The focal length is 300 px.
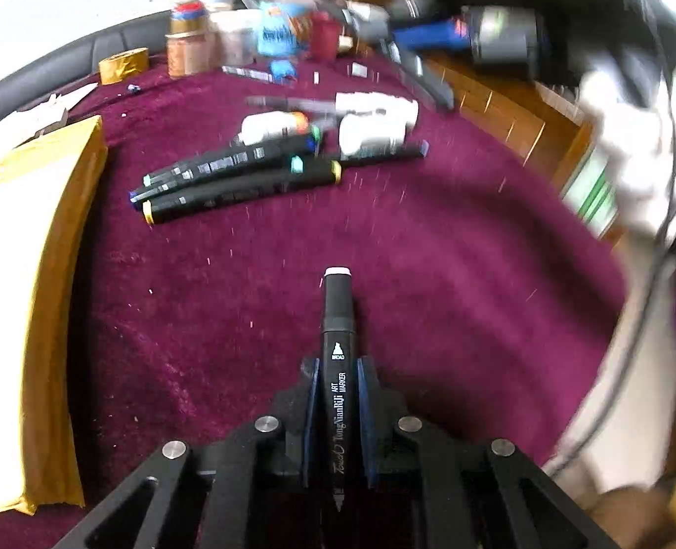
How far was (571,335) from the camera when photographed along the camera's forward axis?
0.165m

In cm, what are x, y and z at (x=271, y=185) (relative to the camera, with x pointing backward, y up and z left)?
(-19.8, 6.1, 4.5)

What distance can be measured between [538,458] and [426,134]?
0.313m

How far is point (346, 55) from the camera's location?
47.5 centimetres

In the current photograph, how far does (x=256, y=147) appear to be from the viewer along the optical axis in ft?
0.668

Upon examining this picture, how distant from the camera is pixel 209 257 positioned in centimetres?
16.5

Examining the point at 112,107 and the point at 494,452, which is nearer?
the point at 494,452

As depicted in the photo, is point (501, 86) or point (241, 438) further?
point (501, 86)

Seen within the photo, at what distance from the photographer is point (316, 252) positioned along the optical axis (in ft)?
0.580

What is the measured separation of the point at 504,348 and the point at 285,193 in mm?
173

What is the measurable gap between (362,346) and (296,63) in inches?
18.54

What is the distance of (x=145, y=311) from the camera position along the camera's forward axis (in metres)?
0.138

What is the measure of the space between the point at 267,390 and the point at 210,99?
13.44 inches

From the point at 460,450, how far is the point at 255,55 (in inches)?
23.63

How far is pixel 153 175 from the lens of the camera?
184mm

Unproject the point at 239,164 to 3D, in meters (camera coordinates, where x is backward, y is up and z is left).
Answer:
(-0.199, 0.079, 0.070)

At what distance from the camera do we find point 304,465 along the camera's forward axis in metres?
0.065

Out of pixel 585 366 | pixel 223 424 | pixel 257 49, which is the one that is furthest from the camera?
pixel 257 49

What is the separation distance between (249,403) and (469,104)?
3.614ft

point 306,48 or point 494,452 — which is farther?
point 306,48

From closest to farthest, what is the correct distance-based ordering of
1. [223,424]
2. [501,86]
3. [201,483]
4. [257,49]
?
[201,483] < [223,424] < [257,49] < [501,86]

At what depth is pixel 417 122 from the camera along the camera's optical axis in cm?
31.7

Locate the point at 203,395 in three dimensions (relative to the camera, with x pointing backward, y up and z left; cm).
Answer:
(-11.9, -5.3, 6.0)
